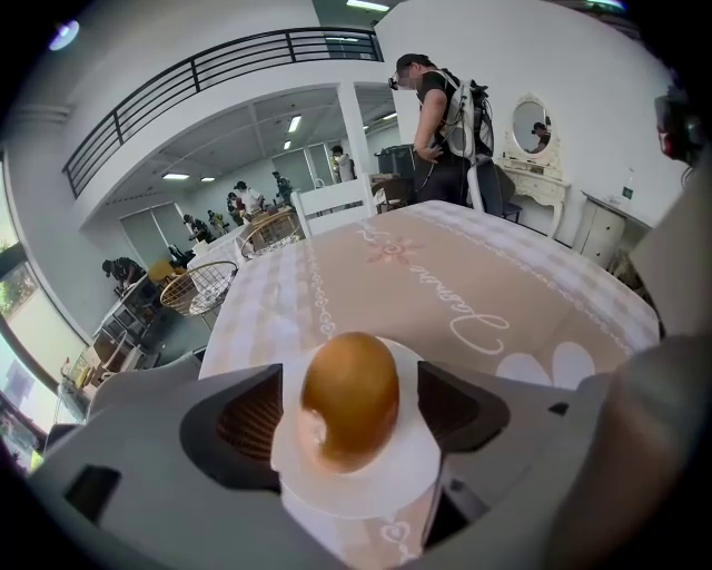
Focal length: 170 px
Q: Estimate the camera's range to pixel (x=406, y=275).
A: That's 25.2 centimetres.
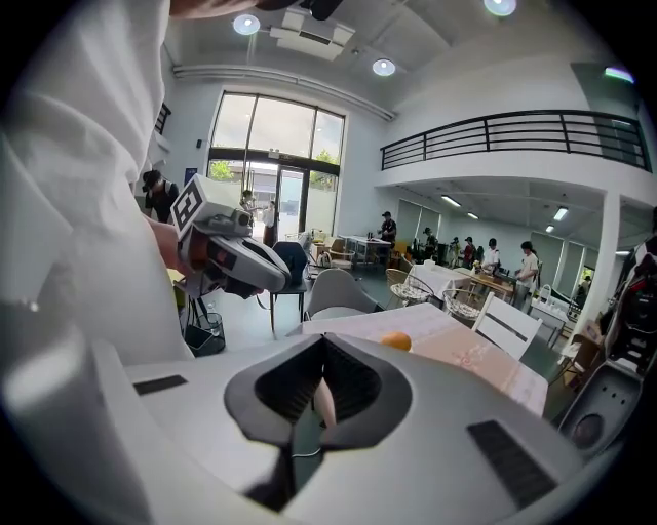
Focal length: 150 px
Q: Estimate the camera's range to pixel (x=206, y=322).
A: That's 113.3 centimetres.
